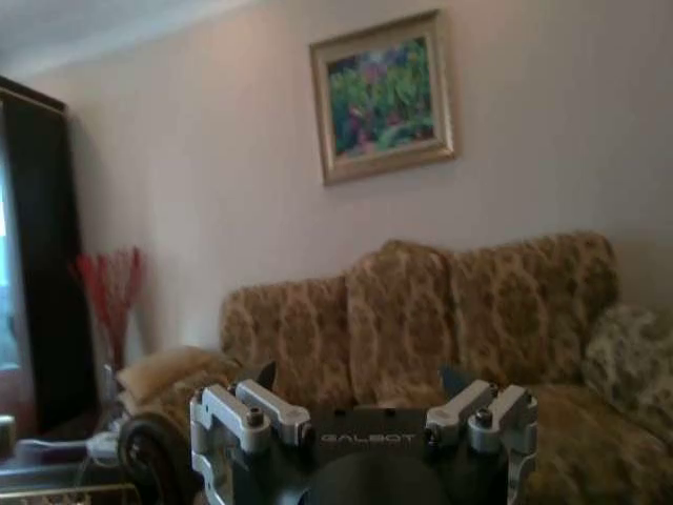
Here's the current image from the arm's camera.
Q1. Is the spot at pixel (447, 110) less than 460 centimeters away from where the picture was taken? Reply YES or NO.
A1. YES

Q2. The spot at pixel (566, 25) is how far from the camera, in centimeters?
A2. 186.1 centimeters

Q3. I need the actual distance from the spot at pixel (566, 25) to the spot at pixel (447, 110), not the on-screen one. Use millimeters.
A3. 707 millimeters

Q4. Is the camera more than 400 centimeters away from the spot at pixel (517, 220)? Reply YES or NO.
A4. NO

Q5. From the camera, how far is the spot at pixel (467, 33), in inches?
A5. 77.0 inches

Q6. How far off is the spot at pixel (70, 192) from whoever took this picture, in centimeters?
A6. 236.2 centimeters

